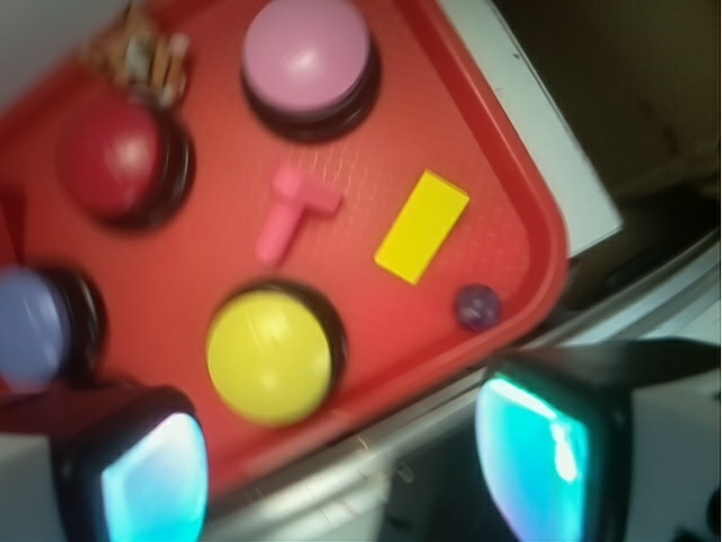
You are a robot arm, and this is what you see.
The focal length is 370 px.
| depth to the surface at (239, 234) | 0.240 metres |
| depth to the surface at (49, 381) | 0.227 metres |
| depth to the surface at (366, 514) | 0.214 metres |
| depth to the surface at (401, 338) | 0.232 metres |
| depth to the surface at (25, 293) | 0.222 metres |
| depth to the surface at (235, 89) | 0.242 metres |
